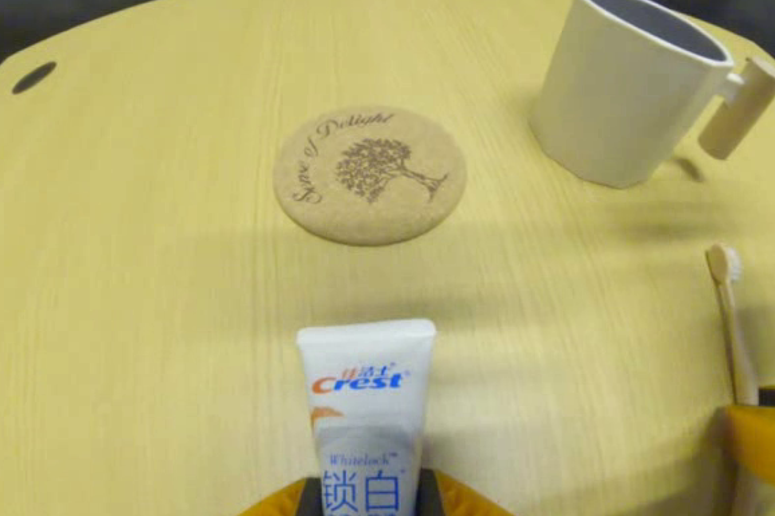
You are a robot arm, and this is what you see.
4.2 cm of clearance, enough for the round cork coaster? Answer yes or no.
no
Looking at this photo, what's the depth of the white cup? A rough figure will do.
12 cm
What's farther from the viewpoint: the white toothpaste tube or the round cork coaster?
the round cork coaster
